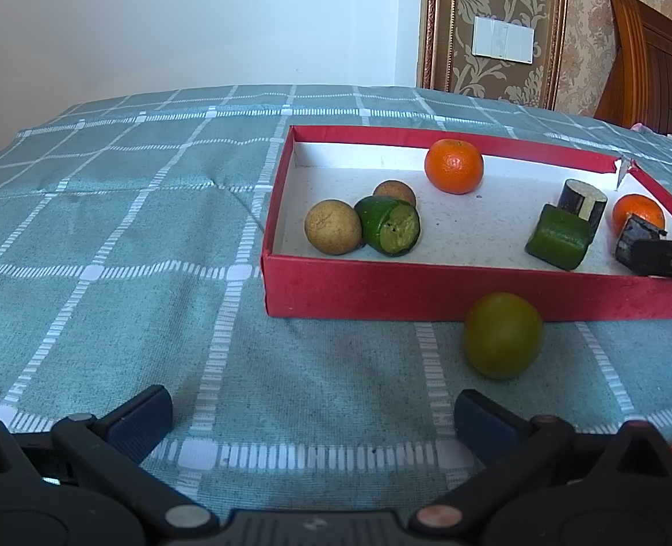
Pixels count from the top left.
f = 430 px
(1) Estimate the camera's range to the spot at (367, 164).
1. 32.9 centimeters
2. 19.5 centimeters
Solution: 1
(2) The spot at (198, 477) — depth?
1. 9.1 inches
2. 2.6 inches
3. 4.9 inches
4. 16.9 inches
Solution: 3
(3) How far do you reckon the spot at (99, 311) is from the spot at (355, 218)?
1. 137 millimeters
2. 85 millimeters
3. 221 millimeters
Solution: 1
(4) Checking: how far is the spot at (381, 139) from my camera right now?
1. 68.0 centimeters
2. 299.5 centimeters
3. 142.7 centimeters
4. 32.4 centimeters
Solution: 4
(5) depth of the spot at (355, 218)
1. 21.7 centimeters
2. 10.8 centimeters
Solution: 1
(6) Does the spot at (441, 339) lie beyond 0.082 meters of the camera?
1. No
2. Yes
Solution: 2
